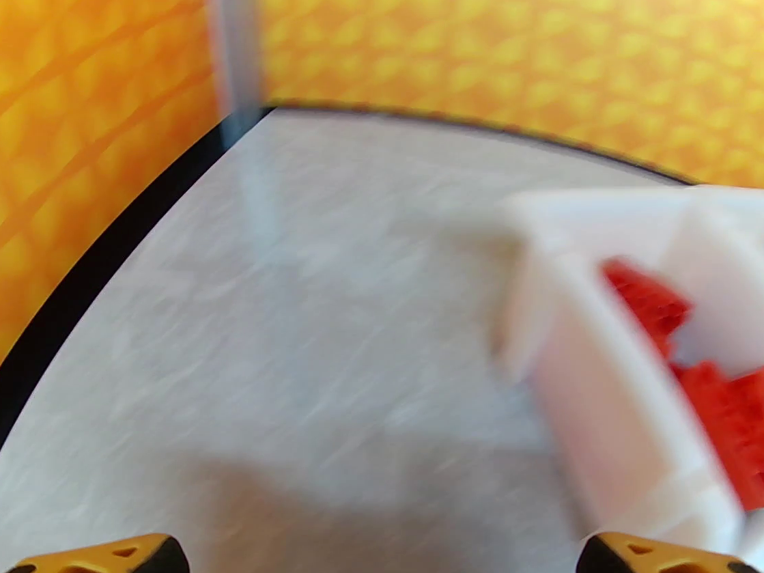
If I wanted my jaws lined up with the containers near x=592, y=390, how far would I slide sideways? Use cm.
right by 8.4

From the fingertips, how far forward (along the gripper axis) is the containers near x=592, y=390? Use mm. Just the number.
56

